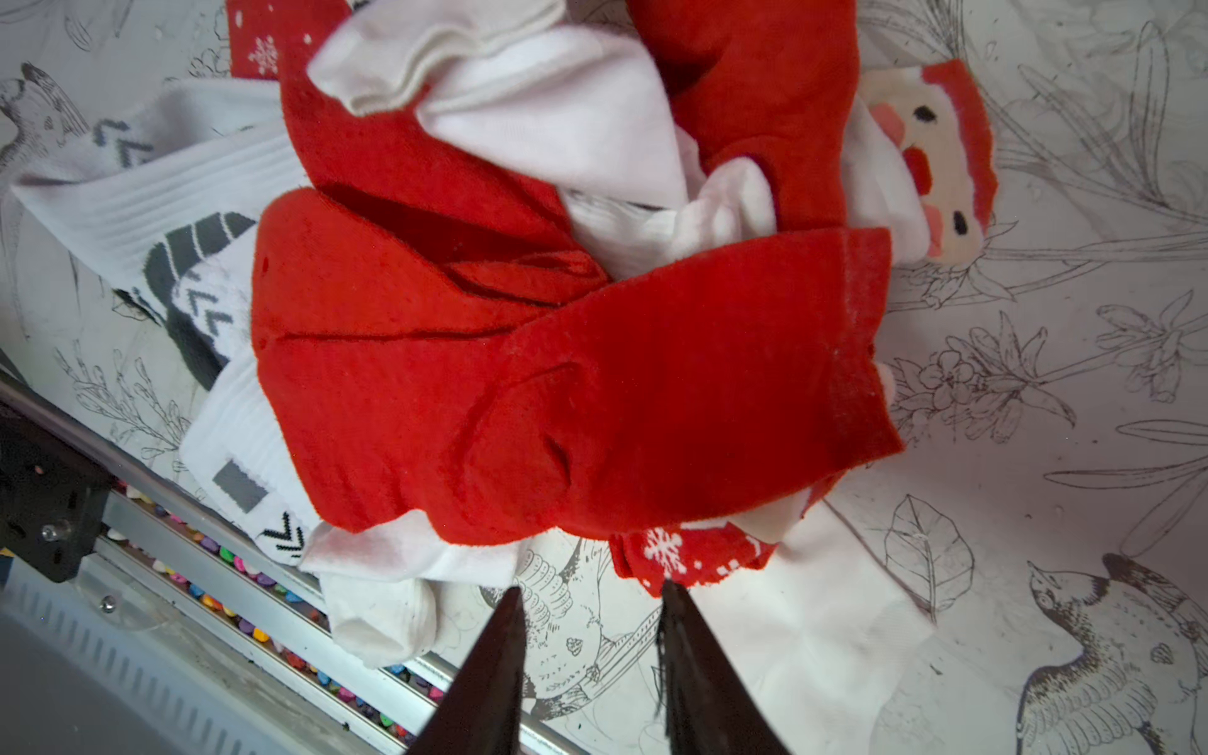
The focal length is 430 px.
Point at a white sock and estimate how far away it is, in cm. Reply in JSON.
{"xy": [379, 615], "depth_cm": 20.4}
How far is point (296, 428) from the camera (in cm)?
16.3
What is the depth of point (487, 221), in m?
0.15
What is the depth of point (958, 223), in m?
0.15
